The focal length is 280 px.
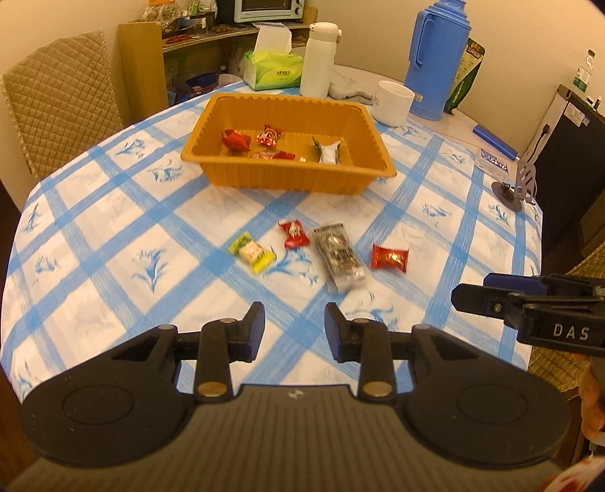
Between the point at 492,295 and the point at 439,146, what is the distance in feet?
1.67

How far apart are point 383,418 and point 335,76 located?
0.89 metres

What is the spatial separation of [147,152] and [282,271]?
0.32m

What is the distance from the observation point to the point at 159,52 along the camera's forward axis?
726 mm

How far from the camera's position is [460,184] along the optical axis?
1.536 feet

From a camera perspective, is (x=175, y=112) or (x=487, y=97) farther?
(x=487, y=97)

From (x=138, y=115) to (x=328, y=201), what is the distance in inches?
45.97

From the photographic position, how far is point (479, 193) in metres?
0.46

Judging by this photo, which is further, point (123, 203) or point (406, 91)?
point (406, 91)

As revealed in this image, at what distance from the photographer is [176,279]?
0.948ft

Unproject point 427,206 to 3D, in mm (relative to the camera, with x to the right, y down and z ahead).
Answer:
(209, -52, 410)

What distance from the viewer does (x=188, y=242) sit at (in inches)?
12.63

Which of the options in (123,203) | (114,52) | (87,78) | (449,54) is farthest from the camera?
(114,52)

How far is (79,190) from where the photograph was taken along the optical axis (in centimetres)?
35.4

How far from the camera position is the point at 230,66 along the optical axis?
1256 mm

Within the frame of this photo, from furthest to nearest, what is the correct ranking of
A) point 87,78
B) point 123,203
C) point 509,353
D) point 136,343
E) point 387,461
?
point 87,78 > point 123,203 > point 509,353 > point 136,343 > point 387,461

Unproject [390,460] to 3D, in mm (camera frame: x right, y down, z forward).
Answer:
(18, 41, 38)

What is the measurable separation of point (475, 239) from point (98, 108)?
123.5 cm

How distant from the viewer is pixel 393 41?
40.77 inches

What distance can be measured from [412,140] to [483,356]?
1.873 feet

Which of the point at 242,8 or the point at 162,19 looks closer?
the point at 162,19

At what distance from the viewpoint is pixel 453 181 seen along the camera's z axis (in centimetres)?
47.3

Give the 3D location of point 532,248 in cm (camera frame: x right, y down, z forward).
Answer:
(44.7, 1.7, 39.0)
